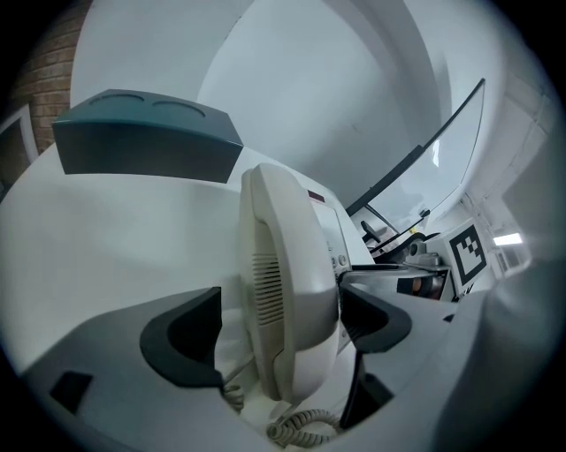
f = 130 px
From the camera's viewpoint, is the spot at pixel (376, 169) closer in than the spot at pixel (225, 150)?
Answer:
no
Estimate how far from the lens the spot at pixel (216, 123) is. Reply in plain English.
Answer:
The z-distance from the camera to the spot at pixel (216, 123) is 15.4 centimetres.
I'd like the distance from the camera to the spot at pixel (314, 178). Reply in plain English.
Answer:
From the lens, the spot at pixel (314, 178) is about 71.6 centimetres away.
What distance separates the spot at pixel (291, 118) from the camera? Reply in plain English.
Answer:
Relative to the camera, the spot at pixel (291, 118) sits at a depth of 43.4 centimetres.
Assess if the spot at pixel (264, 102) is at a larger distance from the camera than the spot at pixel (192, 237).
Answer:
yes
